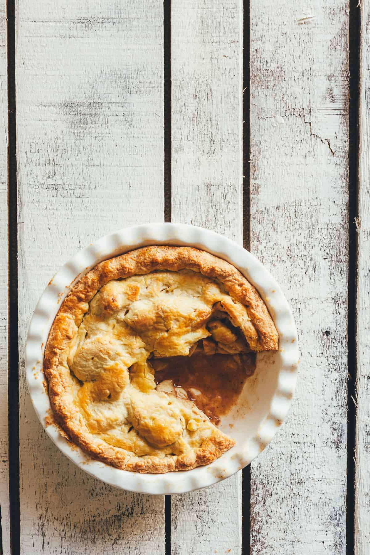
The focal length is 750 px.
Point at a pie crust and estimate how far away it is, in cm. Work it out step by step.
Location: (137, 335)
Opposite edges: (90, 454), (208, 253)
Size in the image = √((208 − 90)² + (454 − 253)²) = 233 px
Physical size ≈ 23.1 cm
Depth = focal length × physical size ÷ size in the image = 750 × 23.1 ÷ 233 = 74.4 cm
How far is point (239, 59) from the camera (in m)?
0.83
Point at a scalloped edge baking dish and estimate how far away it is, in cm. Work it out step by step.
Location: (241, 425)
Opposite edges: (79, 254), (256, 454)
Size in the image = √((256 − 79)² + (454 − 254)²) = 267 px
Physical size ≈ 26.5 cm
Depth = focal length × physical size ÷ size in the image = 750 × 26.5 ÷ 267 = 74.4 cm
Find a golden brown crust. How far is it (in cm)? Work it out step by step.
Location: (79, 308)
Opposite edges: (72, 439), (217, 258)
Size in the image = √((217 − 72)² + (439 − 258)²) = 232 px
Physical size ≈ 22.9 cm
Depth = focal length × physical size ÷ size in the image = 750 × 22.9 ÷ 232 = 74.0 cm
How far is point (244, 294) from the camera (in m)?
0.74
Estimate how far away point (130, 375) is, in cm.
75.8
